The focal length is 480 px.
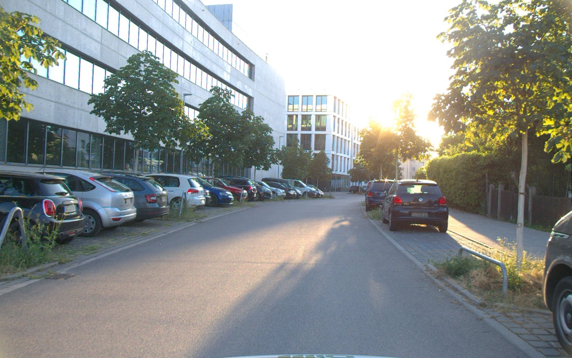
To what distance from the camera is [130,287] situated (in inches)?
253

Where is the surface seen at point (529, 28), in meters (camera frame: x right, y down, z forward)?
(2.84, -1.67, 5.73)

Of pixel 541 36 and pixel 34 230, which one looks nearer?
pixel 541 36

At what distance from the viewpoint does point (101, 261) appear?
8.40 meters

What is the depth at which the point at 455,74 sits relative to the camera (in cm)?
785

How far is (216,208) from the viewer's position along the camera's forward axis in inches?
881

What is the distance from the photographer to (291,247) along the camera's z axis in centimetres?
1036

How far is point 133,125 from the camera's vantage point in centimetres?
1631

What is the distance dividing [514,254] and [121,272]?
19.1 ft

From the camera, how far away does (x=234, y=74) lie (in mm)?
47700

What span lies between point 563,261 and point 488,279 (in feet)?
7.78

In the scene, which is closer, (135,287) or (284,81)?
(135,287)

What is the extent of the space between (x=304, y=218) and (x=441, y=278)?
10.5 meters

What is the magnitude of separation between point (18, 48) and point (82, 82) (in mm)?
16762

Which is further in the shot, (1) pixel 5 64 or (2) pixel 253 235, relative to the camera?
(2) pixel 253 235

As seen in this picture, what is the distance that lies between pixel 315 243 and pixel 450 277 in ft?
14.3

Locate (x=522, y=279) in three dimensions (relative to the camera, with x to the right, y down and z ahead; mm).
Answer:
(3096, 1317, 6431)

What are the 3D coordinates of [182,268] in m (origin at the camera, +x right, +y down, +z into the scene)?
(-1.77, 1.44, 7.85)

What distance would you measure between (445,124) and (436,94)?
0.58 meters

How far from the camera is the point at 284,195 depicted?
39.9 meters

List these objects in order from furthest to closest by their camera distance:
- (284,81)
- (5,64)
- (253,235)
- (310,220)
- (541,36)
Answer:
(284,81)
(310,220)
(253,235)
(5,64)
(541,36)

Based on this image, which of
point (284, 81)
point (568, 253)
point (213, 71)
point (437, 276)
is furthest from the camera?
point (284, 81)

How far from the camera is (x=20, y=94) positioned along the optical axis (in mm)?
8264
